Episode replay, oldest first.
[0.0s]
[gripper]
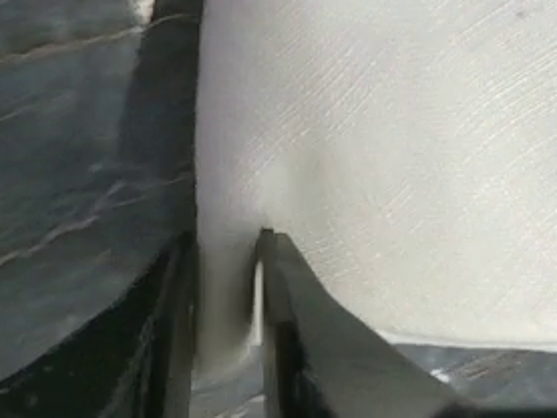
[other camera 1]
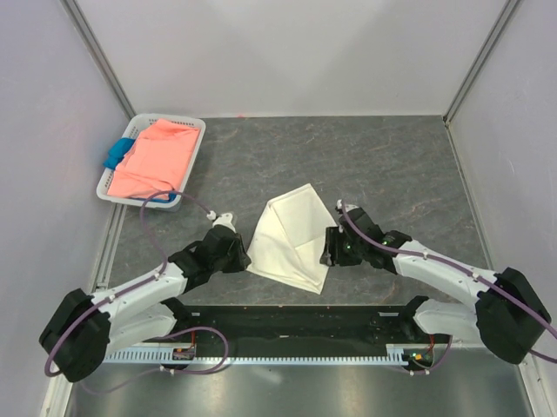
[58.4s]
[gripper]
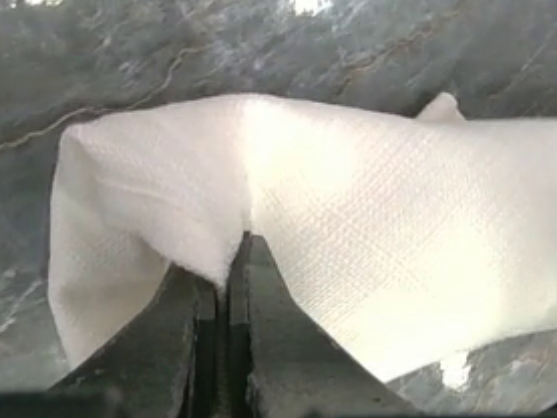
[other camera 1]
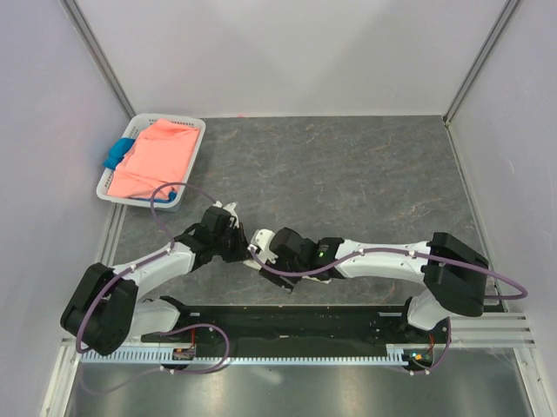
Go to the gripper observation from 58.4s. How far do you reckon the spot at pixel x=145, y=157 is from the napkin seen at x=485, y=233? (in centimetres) approximately 7.5cm
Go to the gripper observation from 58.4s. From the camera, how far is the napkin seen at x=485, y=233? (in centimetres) approximately 17.0cm
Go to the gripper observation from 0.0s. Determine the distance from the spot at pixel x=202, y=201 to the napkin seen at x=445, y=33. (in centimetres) approximately 6.4cm
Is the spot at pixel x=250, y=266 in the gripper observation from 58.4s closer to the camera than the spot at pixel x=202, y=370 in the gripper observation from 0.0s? yes
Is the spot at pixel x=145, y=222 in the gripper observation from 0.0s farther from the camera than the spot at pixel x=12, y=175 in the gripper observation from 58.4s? yes
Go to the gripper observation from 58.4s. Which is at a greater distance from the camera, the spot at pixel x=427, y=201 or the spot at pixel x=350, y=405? the spot at pixel x=427, y=201
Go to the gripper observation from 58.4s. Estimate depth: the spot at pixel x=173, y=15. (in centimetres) approximately 14.5cm
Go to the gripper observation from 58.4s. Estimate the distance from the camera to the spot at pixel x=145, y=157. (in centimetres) approximately 13.9cm
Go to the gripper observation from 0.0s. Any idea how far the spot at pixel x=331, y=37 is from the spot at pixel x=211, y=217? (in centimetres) approximately 4.5cm
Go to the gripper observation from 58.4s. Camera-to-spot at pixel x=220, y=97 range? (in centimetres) approximately 15.3cm
